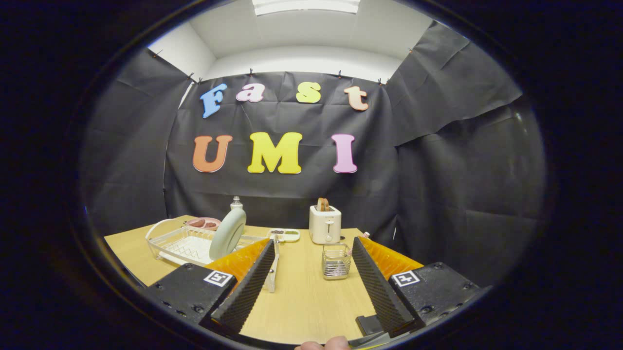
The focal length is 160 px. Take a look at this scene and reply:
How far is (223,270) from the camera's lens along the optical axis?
2.81 inches

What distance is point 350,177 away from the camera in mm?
1026

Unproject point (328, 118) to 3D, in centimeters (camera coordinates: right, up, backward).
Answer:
(8.5, 48.9, -101.8)

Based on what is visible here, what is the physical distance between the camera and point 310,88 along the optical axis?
3.294 ft

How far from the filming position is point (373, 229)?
101.9 centimetres

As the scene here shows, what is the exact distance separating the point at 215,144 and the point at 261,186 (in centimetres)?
47.2

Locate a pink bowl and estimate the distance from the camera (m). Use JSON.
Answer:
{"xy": [208, 224], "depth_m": 0.663}

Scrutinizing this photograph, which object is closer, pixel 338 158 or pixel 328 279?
pixel 328 279

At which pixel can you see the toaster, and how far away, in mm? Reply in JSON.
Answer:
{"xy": [325, 224], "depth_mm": 623}

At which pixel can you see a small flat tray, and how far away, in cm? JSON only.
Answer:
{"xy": [284, 235], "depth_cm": 68.2}

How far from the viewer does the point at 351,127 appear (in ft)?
3.407

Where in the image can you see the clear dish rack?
(168, 239)

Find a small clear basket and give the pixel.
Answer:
(335, 261)

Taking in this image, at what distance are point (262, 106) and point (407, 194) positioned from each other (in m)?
1.211

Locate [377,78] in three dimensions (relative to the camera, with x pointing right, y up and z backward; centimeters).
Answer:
(58.2, 109.5, -107.9)

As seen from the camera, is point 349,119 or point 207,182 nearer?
point 207,182

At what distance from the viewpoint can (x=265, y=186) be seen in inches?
36.39

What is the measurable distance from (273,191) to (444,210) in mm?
976

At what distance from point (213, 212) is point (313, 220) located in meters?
0.689

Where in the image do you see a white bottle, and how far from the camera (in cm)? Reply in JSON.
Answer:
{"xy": [236, 203], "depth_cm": 66.5}

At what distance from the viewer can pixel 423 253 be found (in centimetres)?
64.1

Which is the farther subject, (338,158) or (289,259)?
(338,158)

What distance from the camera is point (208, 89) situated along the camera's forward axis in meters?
0.847
